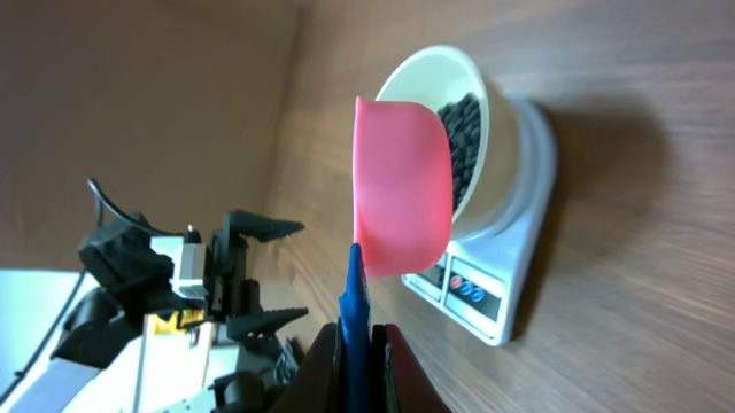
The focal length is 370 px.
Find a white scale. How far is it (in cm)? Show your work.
Pixel: (471, 286)
Edges: (451, 317), (553, 142)
Apparent size = sqrt((553 - 451)^2 + (317 - 142)^2) = 203 px
Actual size ≈ 18.7 cm
Distance from the camera = focal length * actual size / apparent size = 370 * 18.7 / 203 = 34.1 cm
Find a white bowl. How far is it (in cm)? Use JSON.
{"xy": [438, 75], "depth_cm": 33.6}
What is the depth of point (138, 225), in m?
0.381
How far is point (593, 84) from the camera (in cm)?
28.8
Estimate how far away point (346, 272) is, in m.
0.602
